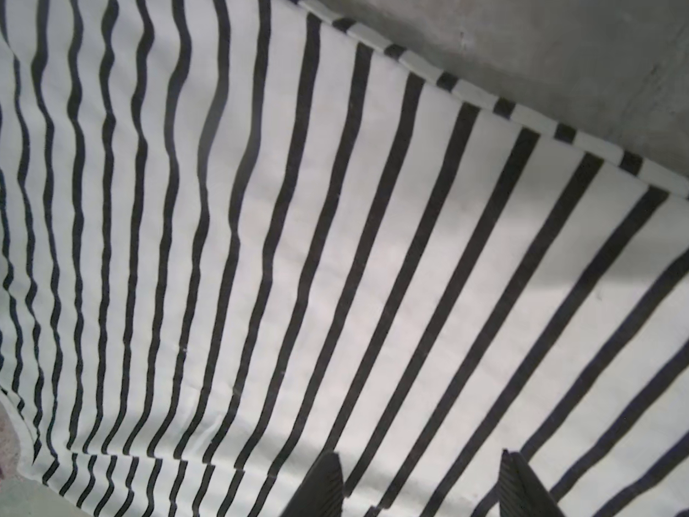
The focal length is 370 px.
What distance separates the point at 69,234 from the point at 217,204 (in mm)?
108

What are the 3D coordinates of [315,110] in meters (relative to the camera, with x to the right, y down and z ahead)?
(-0.009, -0.049, 0.135)

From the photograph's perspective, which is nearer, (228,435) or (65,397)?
(228,435)

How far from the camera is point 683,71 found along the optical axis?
80 millimetres

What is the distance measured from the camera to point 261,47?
13.8cm

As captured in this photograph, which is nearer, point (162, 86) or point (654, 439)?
point (654, 439)

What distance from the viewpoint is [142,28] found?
0.16m

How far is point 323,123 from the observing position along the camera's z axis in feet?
0.44

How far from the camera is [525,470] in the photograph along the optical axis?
0.07 meters

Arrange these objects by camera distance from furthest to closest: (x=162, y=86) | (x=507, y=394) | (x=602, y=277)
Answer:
(x=162, y=86)
(x=507, y=394)
(x=602, y=277)

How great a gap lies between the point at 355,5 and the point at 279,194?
68mm

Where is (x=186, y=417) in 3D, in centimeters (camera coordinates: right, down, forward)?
(-8.9, 8.7, 24.0)

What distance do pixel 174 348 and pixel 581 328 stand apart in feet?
0.66

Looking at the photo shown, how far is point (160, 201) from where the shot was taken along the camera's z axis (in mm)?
189

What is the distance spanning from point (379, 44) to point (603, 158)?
7.5cm

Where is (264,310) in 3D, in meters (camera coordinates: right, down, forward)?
(-0.034, 0.022, 0.180)

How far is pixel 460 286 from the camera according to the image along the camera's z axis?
12.8cm

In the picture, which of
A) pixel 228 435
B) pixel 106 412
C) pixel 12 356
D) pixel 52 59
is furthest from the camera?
pixel 12 356

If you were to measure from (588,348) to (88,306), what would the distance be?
0.861ft

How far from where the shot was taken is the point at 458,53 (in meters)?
0.11

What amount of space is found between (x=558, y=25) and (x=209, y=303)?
0.18m

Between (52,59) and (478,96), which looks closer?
(478,96)

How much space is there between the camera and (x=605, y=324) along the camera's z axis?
0.11 m
